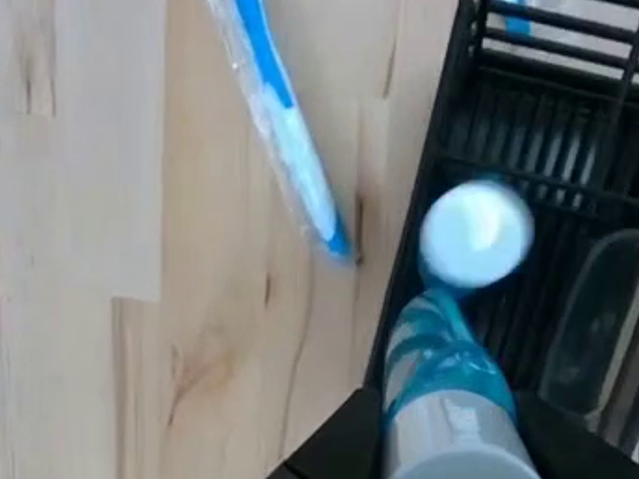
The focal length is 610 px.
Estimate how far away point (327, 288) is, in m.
0.241
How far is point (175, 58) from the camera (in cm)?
22.8
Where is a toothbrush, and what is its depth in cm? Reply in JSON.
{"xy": [294, 143], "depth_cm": 22.1}
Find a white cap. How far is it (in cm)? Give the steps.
Position in the image: (474, 233)
Opposite edges: (424, 259), (526, 209)
Apparent size = sqrt((526 - 424)**2 + (259 - 209)**2) = 114 px
True size ~ 2.5 cm
Distance = focal length * true size / apparent size = 610 * 2.5 / 114 = 13.4 cm
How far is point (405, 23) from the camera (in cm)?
22.1
